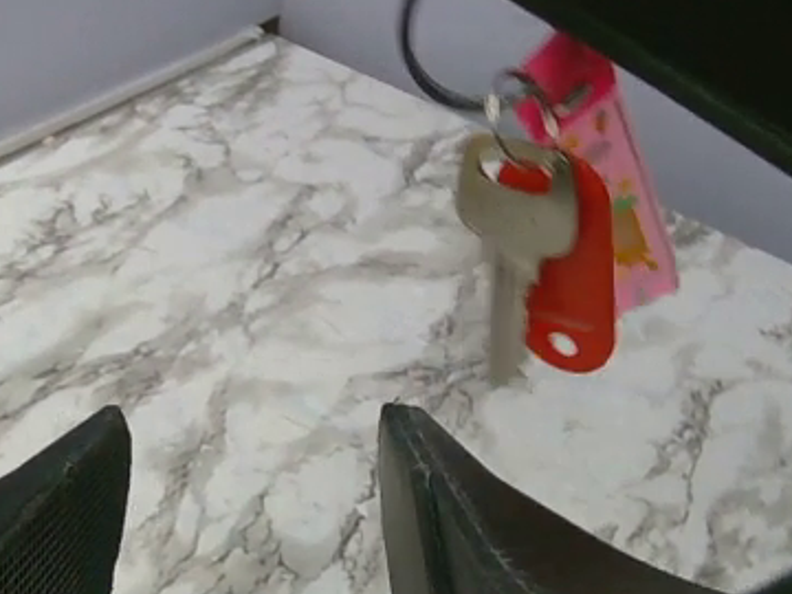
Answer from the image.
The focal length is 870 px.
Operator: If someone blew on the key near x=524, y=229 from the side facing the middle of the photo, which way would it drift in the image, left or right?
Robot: right
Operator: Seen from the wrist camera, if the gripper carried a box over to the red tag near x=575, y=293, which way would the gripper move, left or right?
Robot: right
